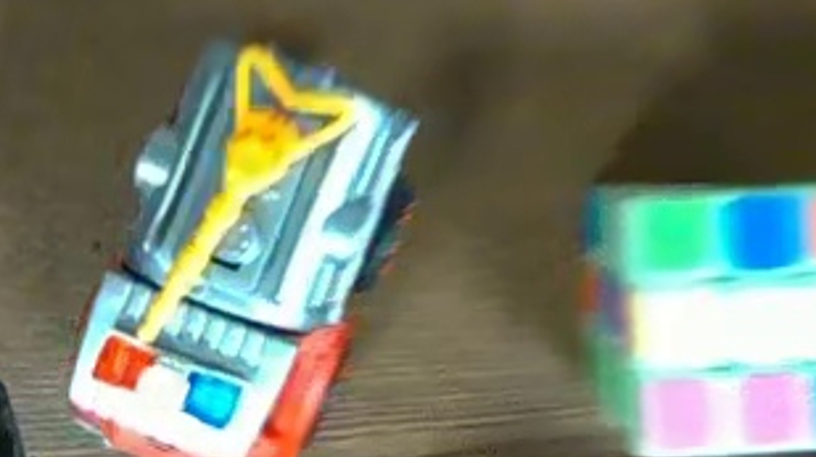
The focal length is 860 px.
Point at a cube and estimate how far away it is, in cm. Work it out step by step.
Location: (746, 281)
Endpoints: (743, 189), (746, 453)
Size in pixels = √((746 − 743)² + (453 − 189)²) = 264 px
True size ≈ 5.7 cm
Distance = focal length × true size / size in pixels = 860 × 5.7 / 264 = 18.6 cm
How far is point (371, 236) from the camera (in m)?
0.186
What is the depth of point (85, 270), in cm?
23.7
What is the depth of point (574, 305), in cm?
24.0
